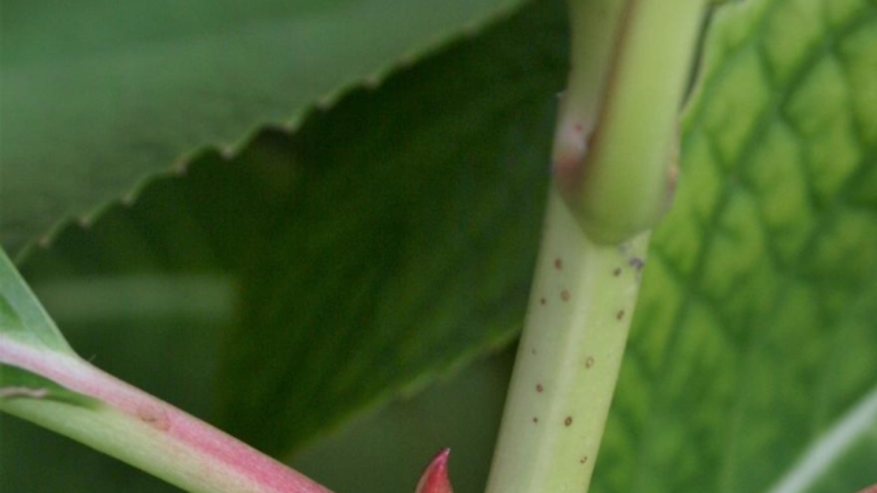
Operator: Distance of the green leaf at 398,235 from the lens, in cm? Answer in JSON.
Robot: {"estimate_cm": 20.2}
